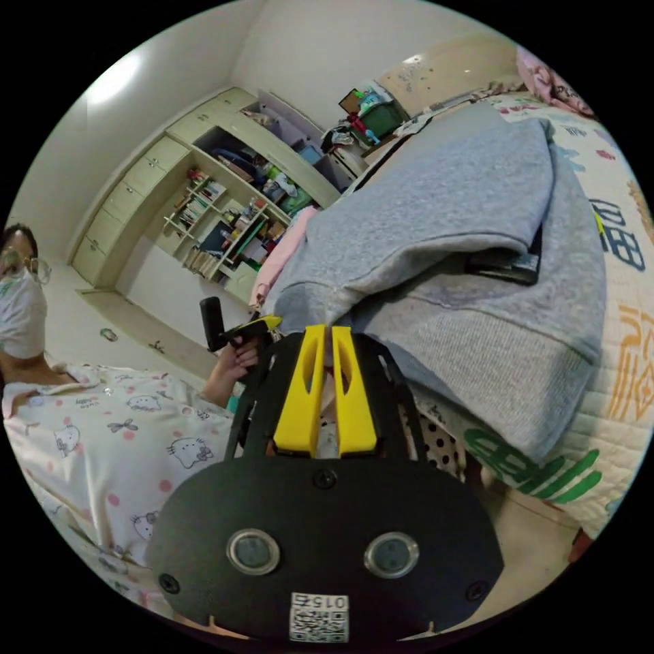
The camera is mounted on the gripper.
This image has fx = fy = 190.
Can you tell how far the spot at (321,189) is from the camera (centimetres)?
approximately 229.5 centimetres
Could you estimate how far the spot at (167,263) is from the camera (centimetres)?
approximately 221.1 centimetres
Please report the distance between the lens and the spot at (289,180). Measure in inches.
approximately 82.5 inches
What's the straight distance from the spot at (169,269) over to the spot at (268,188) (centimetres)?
approximately 188.4 centimetres
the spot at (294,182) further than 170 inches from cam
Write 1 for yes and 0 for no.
0
